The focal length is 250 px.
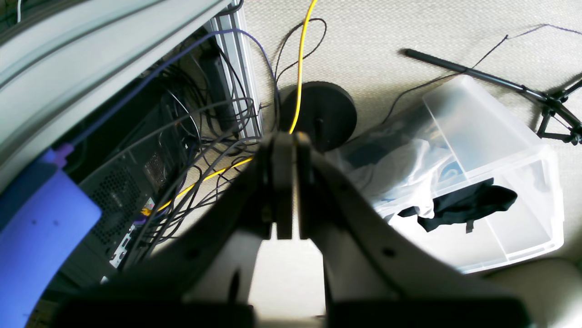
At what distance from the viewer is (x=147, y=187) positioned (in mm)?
534

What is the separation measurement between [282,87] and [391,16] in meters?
0.29

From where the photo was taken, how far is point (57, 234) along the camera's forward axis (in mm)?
128

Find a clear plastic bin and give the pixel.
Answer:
(477,172)

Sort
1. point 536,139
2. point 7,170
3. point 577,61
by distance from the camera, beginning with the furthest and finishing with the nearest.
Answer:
point 577,61
point 536,139
point 7,170

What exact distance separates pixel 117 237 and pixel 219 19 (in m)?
0.46

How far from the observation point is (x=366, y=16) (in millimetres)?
529

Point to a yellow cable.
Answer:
[300,59]

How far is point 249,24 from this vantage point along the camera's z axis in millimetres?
547

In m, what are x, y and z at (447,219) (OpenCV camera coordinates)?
(0.412, 0.144, 0.653)

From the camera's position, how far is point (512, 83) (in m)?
0.61

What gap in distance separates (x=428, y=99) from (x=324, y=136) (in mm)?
282

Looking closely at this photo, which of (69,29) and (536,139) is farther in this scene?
(536,139)

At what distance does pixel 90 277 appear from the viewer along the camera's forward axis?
393 mm

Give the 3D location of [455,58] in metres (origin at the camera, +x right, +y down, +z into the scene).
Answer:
(0.387, -0.248, 0.583)

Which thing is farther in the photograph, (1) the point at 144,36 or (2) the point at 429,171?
(2) the point at 429,171

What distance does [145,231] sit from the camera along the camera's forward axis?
523 millimetres

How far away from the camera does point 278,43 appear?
22.53 inches

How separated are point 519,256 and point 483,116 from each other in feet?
1.33
